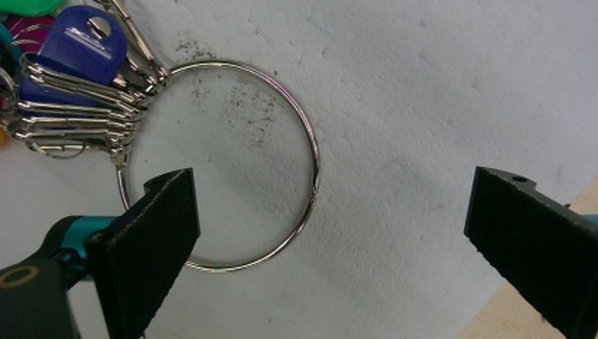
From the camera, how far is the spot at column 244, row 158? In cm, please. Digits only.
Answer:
12.9
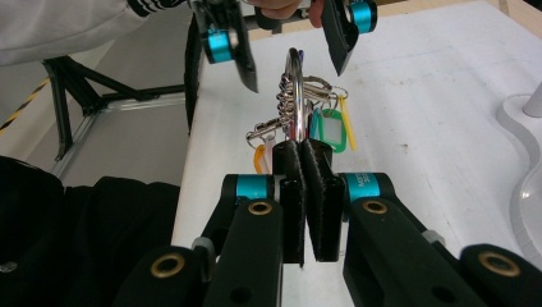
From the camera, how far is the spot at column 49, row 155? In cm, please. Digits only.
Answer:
132.7
